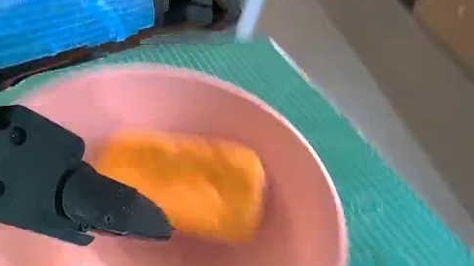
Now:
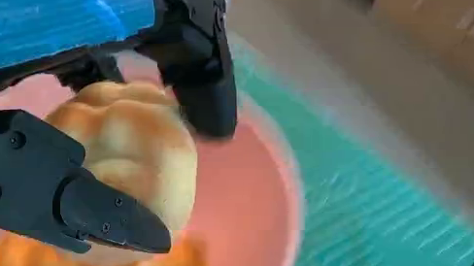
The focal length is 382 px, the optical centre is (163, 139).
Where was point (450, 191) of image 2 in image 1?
[456, 208]
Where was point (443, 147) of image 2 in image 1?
[458, 163]
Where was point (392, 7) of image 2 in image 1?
[432, 11]
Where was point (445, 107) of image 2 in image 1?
[467, 123]
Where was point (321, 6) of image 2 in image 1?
[357, 0]
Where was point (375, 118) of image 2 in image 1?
[394, 125]
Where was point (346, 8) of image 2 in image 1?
[383, 6]
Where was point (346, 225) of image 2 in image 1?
[370, 249]
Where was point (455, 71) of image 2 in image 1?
out of view
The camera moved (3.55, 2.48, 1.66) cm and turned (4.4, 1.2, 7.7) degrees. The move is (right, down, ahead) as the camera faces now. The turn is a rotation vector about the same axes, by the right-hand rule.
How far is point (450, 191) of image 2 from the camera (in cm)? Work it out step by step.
Match in image 1: (456, 208)
Lens distortion: small
Corrected for the turn = (456, 208) rotated by (-4.4, -1.2, -7.7) degrees = (456, 198)
Parallax in y = 198 − 191 = 7 px, too small to triangulate
Depth ≈ 130.5 cm
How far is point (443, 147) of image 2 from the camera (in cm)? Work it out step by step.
Match in image 1: (458, 163)
Lens distortion: small
Corrected for the turn = (458, 163) rotated by (-4.4, -1.2, -7.7) degrees = (449, 153)
Parallax in x = 449 − 443 = 6 px, too small to triangulate
Depth ≈ 148.4 cm
